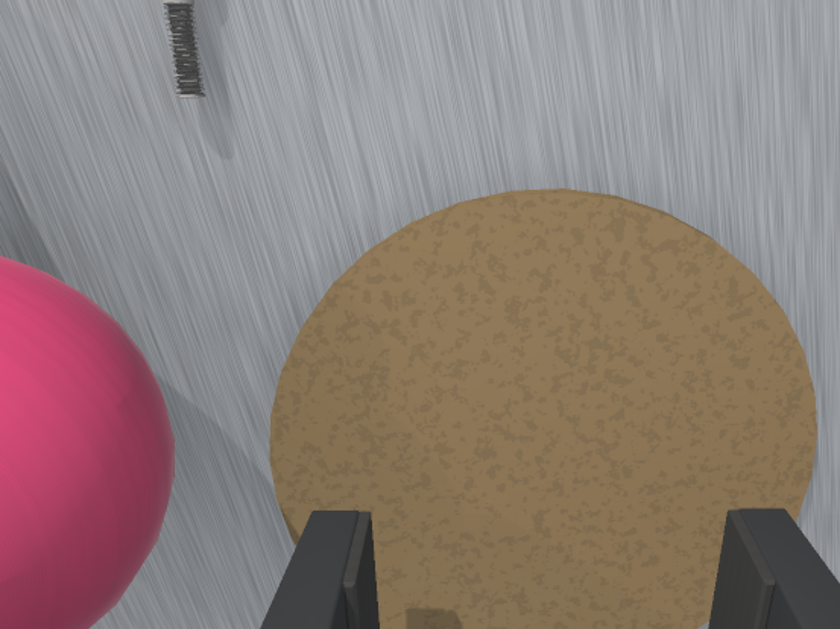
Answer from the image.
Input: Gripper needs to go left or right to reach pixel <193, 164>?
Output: Left, no doubt.
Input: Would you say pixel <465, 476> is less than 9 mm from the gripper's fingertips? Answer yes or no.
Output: no
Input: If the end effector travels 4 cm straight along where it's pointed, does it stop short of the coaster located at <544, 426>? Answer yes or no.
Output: no
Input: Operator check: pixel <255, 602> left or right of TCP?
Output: That's left.
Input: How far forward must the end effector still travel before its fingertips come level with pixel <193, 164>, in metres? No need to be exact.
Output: 0.02 m ahead.
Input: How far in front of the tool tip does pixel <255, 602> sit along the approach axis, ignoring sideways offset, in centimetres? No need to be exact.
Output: Still 2 cm.
